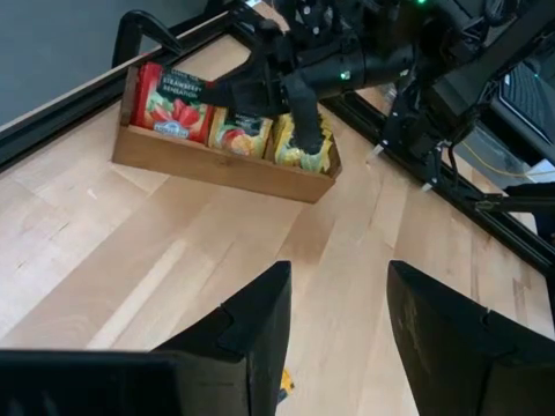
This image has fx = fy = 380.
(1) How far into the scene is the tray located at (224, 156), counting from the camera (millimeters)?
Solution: Its depth is about 393 millimeters.
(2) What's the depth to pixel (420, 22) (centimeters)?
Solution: 30.0 centimeters.
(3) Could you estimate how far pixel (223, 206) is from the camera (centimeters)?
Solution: The camera is 41.4 centimeters from pixel (223, 206).
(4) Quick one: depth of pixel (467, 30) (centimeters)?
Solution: It's about 34.0 centimeters away.
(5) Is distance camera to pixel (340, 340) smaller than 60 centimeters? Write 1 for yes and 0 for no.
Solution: 1
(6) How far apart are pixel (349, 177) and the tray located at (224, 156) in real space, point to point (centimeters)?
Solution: The distance is about 22.3 centimeters.
